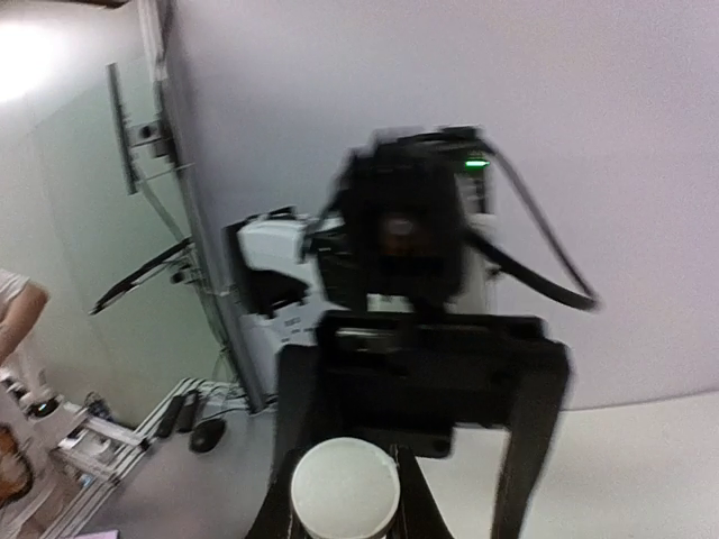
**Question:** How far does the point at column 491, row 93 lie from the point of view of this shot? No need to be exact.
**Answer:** 49 cm

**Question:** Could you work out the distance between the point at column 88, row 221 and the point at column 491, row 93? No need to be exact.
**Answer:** 146 cm

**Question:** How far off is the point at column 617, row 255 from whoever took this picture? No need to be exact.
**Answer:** 52 cm

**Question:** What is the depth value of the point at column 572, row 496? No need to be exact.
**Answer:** 47 cm

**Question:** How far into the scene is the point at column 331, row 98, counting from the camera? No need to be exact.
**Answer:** 56 cm

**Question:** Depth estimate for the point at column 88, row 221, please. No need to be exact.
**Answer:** 127 cm

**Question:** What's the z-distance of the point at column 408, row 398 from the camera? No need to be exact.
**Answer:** 16 cm

